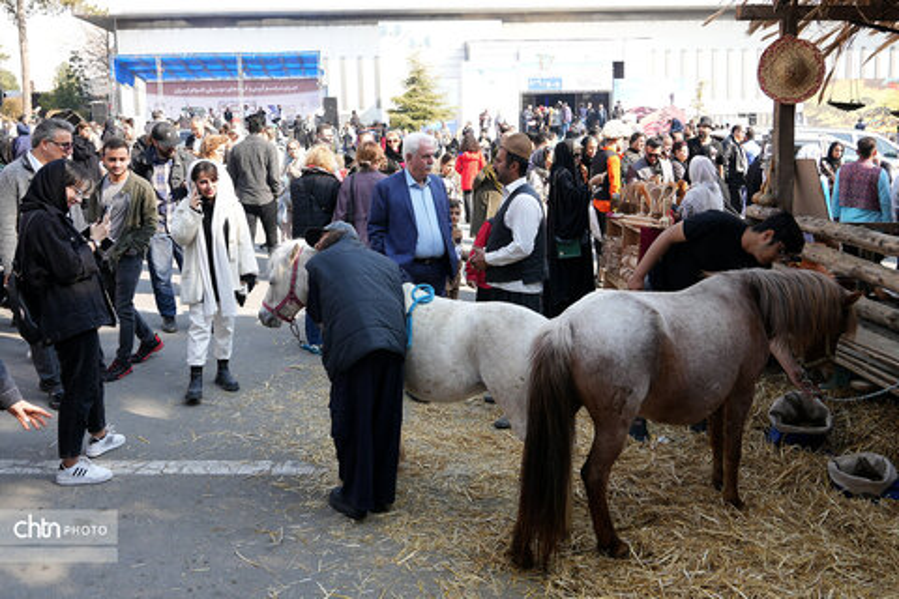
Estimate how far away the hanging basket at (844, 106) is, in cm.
868.8
